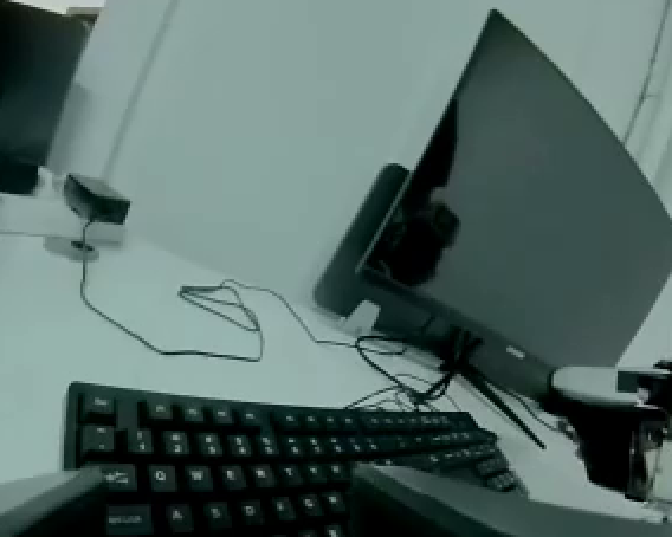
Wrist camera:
> Give me the range from the camera to the spot at pixel (528, 244). Tell me briefly.
Approximately 508 mm.
> How much distance lies between the spot at pixel (41, 334) and the spot at pixel (292, 107), point to point? Tell me briefly.
~494 mm
> What is the distance between the camera and the spot at pixel (273, 67)? Tell me briefly.
About 525 mm.
> From this vantage point, how far off is the spot at pixel (41, 334)? Tell me briefly.
Maybe 199 mm.
> Is the distance from the camera to the spot at pixel (292, 107) greater than the distance to the spot at pixel (65, 292)? True or false?
true
